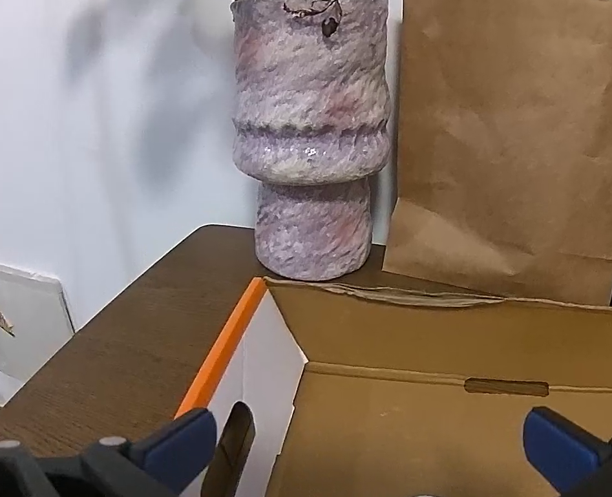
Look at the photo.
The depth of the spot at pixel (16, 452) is 8.0 cm.
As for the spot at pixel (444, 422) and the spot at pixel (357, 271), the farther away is the spot at pixel (357, 271).
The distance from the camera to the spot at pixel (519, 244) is 37.2 cm.
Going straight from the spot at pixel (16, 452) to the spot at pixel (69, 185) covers 65.6 cm.
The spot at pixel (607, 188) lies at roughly 32.9 cm from the camera.
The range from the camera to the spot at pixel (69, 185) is 65.2 cm.
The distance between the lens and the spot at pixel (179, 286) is 42.9 cm.
